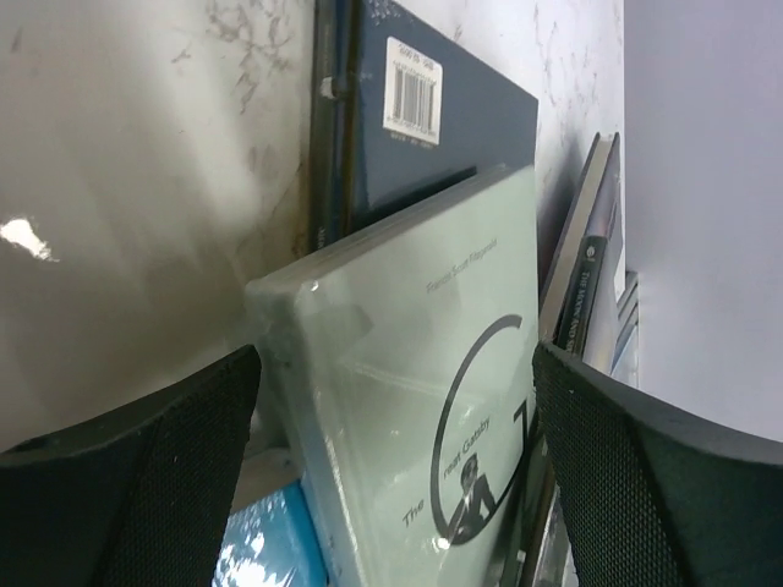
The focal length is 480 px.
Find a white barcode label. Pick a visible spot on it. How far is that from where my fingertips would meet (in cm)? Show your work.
Where the fingertips would meet: at (392, 355), depth ≈ 14.9 cm
White barcode label: at (414, 76), depth ≈ 18.2 cm
Ahead = object depth - fingertip depth = 18.2 - 14.9 = 3.3 cm
Right of the fingertips ≈ 0.8 cm
Down from the fingertips ≈ -10.2 cm
Total distance = √(ahead² + right² + down²) = √(3.3² + 0.8² + (-10.2)²) = 10.8 cm
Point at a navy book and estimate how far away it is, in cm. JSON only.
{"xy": [414, 115], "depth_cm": 18.4}
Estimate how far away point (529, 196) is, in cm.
21.8
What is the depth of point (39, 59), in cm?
11.0
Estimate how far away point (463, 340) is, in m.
0.183
